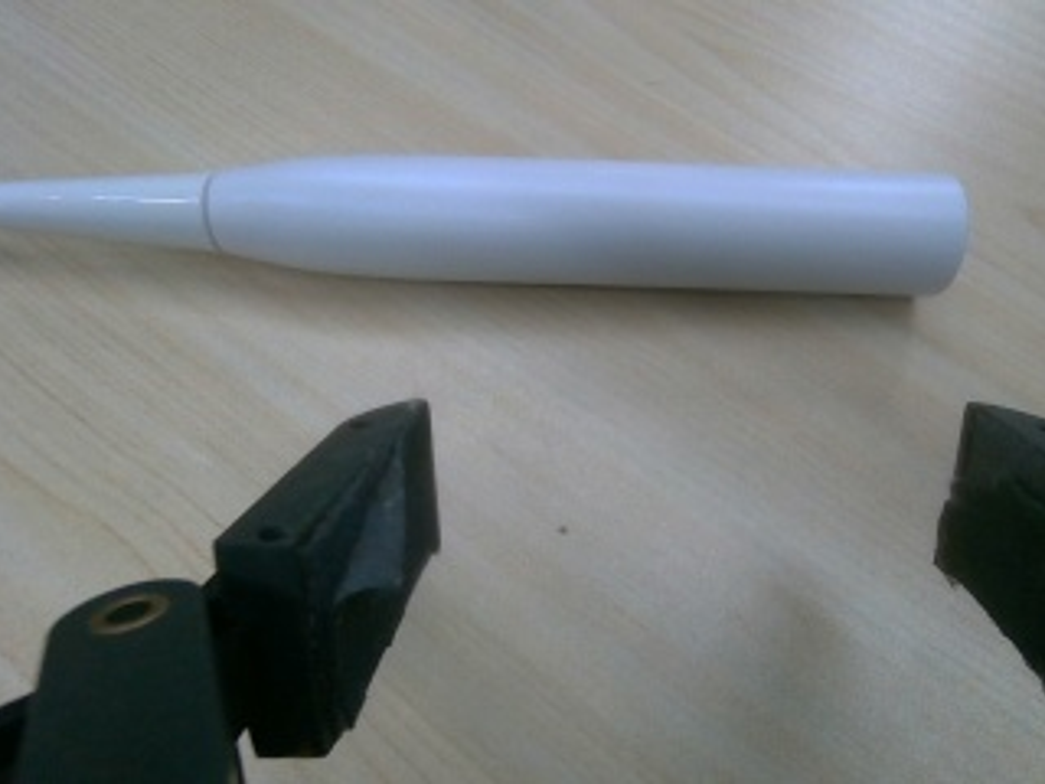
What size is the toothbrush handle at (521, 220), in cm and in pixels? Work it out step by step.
Real span ≈ 14.9 cm
Edge pixels: (206, 211), (964, 234)
Span in pixels = √((964 − 206)² + (234 − 211)²) = 758 px
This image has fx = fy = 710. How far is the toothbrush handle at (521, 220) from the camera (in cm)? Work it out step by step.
Distance = focal length × real span ÷ span in pixels = 710 × 14.9 ÷ 758 = 14.0 cm
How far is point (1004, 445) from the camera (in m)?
0.08
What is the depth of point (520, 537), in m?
0.13
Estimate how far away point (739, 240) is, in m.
0.14
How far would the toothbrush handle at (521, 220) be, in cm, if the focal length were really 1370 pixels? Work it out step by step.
Distance = focal length × real span ÷ span in pixels = 1370 × 14.9 ÷ 758 = 26.9 cm
